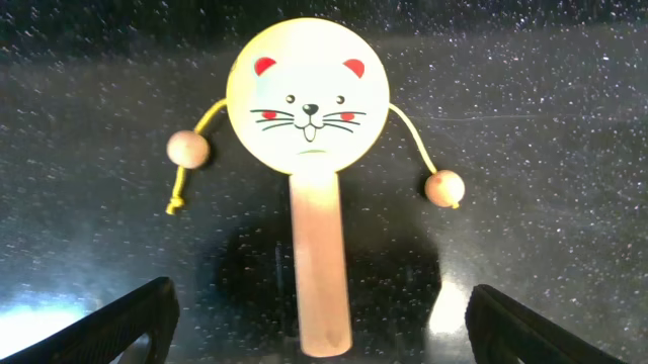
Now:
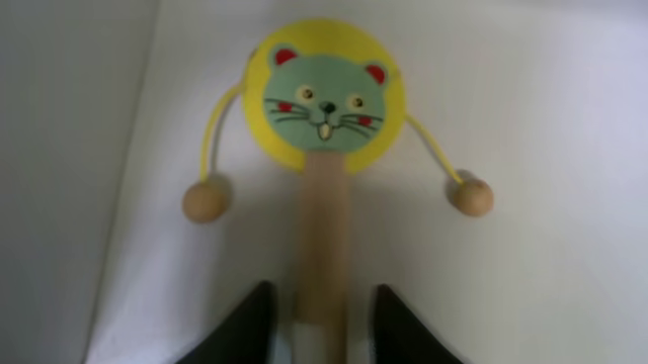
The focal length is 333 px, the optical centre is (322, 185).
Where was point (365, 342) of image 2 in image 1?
on the gripper
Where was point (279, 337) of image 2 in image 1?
on the gripper
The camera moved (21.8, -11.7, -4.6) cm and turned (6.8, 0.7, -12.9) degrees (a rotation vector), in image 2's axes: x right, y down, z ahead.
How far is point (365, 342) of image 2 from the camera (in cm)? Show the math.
Match in image 1: it moves with the camera, so can't triangulate
Depth ≈ 7.0 cm
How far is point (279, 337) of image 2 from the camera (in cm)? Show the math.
Match in image 1: it moves with the camera, so can't triangulate
Depth ≈ 7.0 cm
